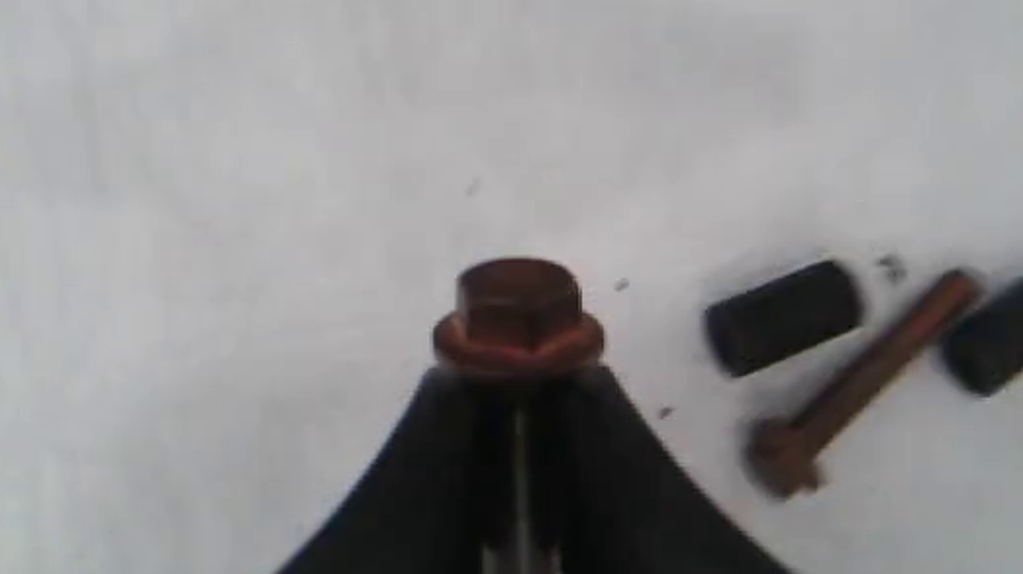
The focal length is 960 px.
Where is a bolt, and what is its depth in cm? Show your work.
Location: (784, 449)
Edge pixels: (762, 481), (968, 274)
Size in the image = sqrt((968 - 762)^2 + (481 - 274)^2) = 292 px
Actual size: about 8.6 cm
Distance = focal length * actual size / size in the image = 960 * 8.6 / 292 = 28.3 cm
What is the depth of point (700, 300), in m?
0.273
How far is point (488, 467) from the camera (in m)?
0.105
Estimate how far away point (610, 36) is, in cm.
27.0
